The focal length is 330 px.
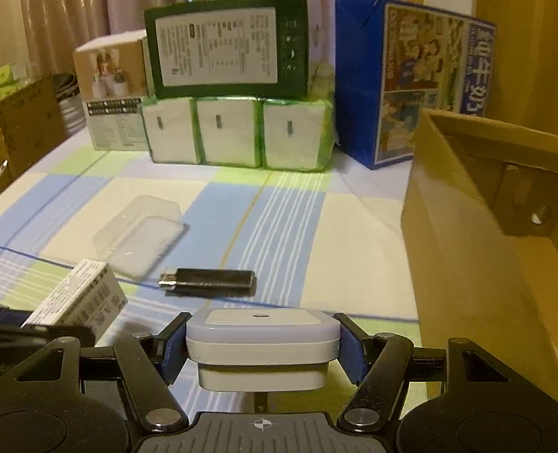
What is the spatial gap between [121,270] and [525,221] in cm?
43.3

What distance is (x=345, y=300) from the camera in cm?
27.0

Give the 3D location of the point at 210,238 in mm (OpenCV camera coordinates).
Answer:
(-68, 12, 333)

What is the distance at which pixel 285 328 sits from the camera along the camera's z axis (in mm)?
111

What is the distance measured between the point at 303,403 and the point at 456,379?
14.6 centimetres

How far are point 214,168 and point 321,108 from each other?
0.164 meters

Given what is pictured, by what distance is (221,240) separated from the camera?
0.331 m

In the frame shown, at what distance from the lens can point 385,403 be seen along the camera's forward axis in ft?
0.203

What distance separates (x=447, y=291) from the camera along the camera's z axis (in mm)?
191

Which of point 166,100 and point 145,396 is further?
point 166,100

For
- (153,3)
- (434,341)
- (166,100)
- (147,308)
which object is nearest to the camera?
(434,341)

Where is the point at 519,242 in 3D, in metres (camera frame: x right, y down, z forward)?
(0.276, 0.015, 0.315)

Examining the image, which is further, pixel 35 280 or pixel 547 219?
pixel 547 219

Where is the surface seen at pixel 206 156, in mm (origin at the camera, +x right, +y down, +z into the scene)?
(-97, -95, 446)

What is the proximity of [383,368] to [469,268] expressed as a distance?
114 mm

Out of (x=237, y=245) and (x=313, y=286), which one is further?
(x=237, y=245)

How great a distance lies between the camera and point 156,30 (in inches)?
13.75

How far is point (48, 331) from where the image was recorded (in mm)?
135

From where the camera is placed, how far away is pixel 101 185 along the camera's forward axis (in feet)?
1.387

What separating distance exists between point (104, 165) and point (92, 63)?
0.539 feet

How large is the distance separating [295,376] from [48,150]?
1.399m

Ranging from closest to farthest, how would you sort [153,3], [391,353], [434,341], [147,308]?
[391,353] < [434,341] < [147,308] < [153,3]

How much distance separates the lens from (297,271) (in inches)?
11.73
